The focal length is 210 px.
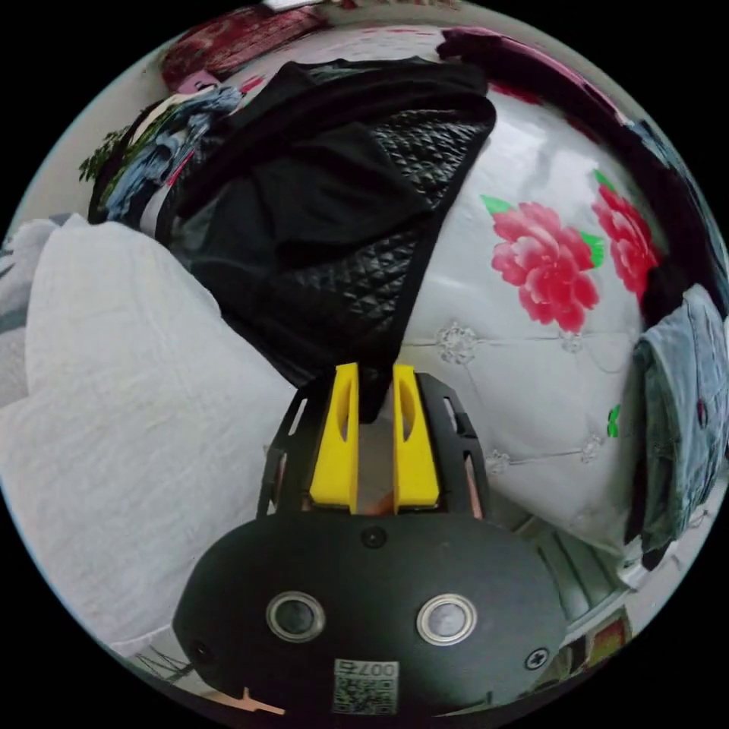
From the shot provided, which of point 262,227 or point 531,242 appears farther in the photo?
point 262,227

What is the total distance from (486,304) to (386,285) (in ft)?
0.25

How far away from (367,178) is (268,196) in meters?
0.10

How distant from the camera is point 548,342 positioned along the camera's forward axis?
4.99 inches

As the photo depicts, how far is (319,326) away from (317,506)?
131mm

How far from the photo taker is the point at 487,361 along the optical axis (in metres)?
0.14

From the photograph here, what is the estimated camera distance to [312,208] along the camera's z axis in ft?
0.50

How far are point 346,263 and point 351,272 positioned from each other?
0.01 meters

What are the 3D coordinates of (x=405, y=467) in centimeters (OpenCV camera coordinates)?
(1.5, 3.2, 6.6)

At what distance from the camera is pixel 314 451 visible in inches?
2.84

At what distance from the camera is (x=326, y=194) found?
148 millimetres

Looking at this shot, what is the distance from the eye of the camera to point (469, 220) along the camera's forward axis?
13.4 centimetres

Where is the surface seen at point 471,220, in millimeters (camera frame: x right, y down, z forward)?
(89, -122, 134)

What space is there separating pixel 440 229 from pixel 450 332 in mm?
84

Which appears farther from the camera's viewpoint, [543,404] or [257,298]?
[257,298]

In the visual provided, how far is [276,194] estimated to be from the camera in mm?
156

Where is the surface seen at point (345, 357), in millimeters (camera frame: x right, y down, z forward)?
(-13, -11, 162)

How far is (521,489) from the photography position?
144mm

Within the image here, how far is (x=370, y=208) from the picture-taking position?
14.3 cm

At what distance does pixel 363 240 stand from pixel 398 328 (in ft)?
0.25
